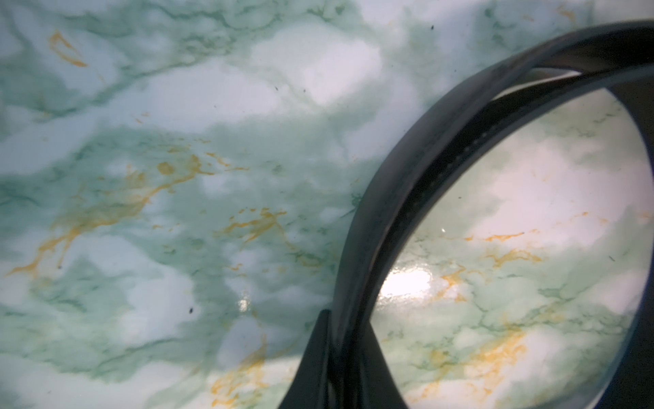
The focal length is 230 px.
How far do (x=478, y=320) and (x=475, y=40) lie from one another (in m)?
0.118

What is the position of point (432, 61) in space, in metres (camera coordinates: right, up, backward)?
(0.038, 0.049, -0.092)

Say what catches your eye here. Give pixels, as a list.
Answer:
- doubled strap [389,198]

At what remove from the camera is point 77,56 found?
2.99 inches

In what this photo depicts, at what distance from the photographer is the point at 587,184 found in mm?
109

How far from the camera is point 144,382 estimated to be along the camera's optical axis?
0.092 meters

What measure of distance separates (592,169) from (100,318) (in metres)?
0.219

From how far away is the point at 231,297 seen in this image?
0.303ft

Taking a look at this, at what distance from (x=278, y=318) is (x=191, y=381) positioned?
43 mm

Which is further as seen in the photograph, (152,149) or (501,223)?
(501,223)

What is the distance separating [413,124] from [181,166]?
0.296ft

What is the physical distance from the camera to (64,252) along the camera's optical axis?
8.3 cm

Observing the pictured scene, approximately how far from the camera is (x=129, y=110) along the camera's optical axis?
0.262 ft

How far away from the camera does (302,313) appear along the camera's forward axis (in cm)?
9.7

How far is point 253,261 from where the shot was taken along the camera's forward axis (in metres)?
0.092

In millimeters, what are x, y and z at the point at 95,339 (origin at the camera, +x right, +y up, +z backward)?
(-92, -52, -88)
